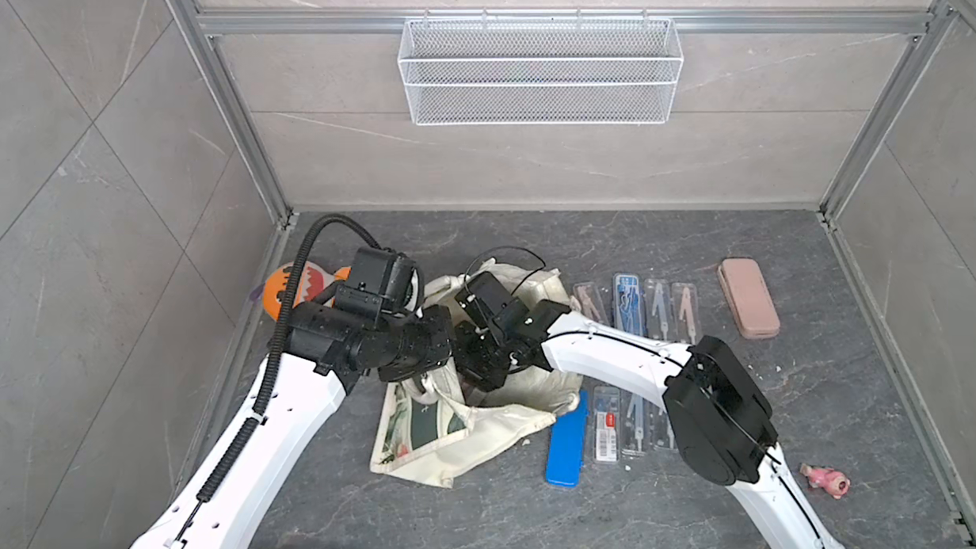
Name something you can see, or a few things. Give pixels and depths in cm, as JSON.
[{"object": "pink glasses case", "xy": [756, 313], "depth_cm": 104.4}, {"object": "white wire mesh basket", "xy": [442, 85], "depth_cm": 100.8}]
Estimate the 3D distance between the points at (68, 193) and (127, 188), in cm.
11.5
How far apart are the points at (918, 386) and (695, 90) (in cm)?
66.0
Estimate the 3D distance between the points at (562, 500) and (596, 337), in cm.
33.0
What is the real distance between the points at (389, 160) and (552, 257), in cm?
38.4
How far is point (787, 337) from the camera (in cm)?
103.5
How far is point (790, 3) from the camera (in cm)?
93.1
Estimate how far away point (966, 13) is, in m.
0.86
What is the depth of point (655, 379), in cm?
58.6
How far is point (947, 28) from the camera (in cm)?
93.2
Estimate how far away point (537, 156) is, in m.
1.17
